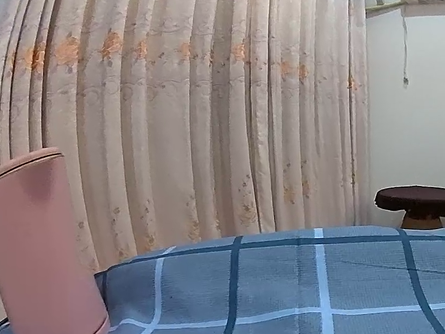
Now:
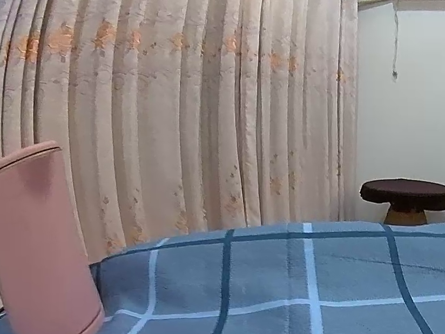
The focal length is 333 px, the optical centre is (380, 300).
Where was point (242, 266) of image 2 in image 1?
[251, 274]
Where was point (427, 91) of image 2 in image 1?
[439, 97]
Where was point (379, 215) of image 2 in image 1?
[395, 222]
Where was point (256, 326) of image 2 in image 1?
out of view
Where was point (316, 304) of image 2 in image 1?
[327, 313]
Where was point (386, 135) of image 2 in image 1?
[399, 142]
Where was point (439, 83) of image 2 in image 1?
out of view
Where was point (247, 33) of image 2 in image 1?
[255, 41]
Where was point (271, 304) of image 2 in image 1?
[280, 313]
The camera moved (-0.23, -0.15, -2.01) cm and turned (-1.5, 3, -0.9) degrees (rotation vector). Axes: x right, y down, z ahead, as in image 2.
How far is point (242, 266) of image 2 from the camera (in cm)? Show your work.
Match in image 1: (251, 274)
Lens distortion: too large to triangulate
Estimated depth ≈ 37.6 cm
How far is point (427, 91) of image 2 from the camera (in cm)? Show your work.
Match in image 1: (439, 97)
Lens distortion: too large to triangulate
Estimated depth ≈ 217.6 cm
